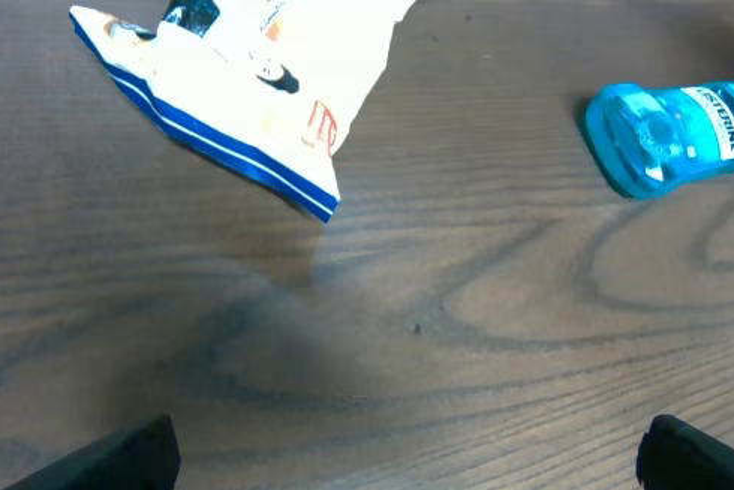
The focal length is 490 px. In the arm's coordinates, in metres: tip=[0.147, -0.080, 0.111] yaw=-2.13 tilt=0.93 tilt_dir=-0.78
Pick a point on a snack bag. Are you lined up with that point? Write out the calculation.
Snack bag: pixel (250, 74)
Going straight down, the gripper lands at: (319, 470)
Gap right in the image ≈ -0.047 m
Gap up in the image ≈ 0.138 m
Image right, in the arm's axes = (cos(yaw), sin(yaw)) = (cos(-2.13), sin(-2.13)) = (-0.531, -0.848)
Image up, in the arm's axes = (-sin(yaw), cos(yaw)) = (0.848, -0.531)
Move = gap right × image right + gap up × image up = -0.047 × (-0.531, -0.848) + 0.138 × (0.848, -0.531) = (0.142, -0.033) m
Target = tip + move = (0.147, -0.080) + (0.142, -0.033) = (0.289, -0.113) m
Distance to move = √(0.142² + (-0.033)²) = 0.146 m
Lined up (within 0.02 m)? 0.146 ≥ 0.02, so no
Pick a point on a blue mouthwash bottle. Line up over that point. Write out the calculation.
Blue mouthwash bottle: pixel (674, 135)
Going straight down, the gripper lands at: (319, 470)
Gap right in the image ≈ 0.190 m
Gap up in the image ≈ 0.187 m
Image right, in the arm's axes = (cos(yaw), sin(yaw)) = (cos(-2.13), sin(-2.13)) = (-0.531, -0.848)
Image up, in the arm's axes = (-sin(yaw), cos(yaw)) = (0.848, -0.531)
Move = gap right × image right + gap up × image up = 0.190 × (-0.531, -0.848) + 0.187 × (0.848, -0.531) = (0.058, -0.260) m
Target = tip + move = (0.147, -0.080) + (0.058, -0.260) = (0.205, -0.340) m
Distance to move = √(0.058² + (-0.260)²) = 0.266 m
Already lined up (within 0.02 m)? 0.266 ≥ 0.02, so no
